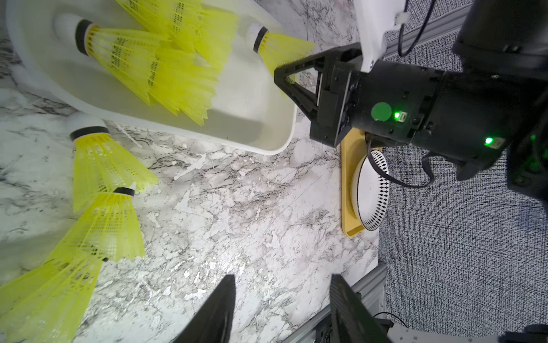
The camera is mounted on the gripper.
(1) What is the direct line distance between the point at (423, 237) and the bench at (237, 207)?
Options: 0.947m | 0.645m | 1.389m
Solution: 0.645m
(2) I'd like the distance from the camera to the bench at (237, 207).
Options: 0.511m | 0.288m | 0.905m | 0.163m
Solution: 0.288m
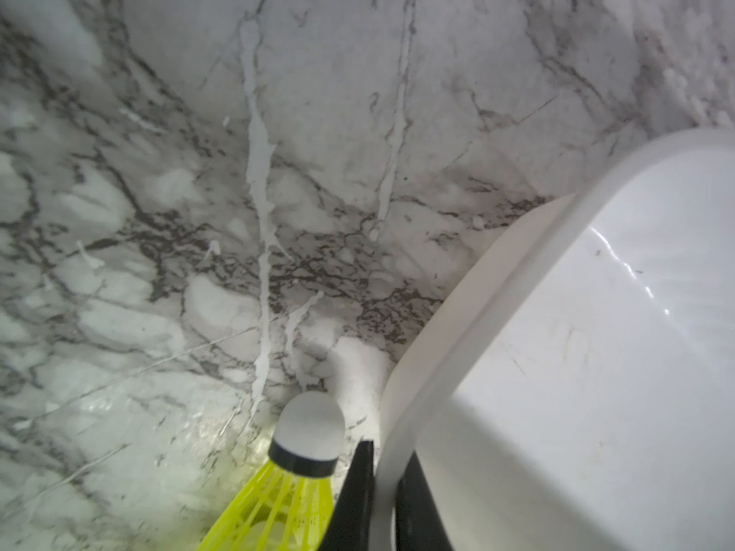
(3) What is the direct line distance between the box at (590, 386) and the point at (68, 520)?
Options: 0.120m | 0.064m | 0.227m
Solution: 0.227m
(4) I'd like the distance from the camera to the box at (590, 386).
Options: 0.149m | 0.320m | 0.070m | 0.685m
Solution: 0.149m
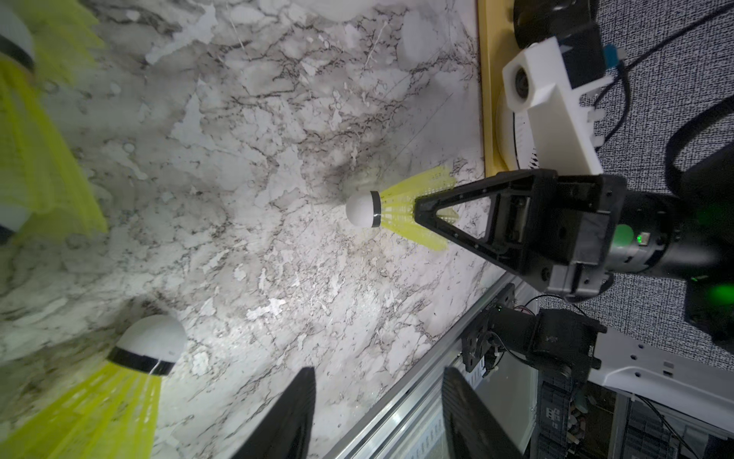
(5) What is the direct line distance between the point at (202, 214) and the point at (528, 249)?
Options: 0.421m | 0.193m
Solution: 0.193m
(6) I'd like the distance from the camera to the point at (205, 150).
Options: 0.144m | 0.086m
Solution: 0.144m
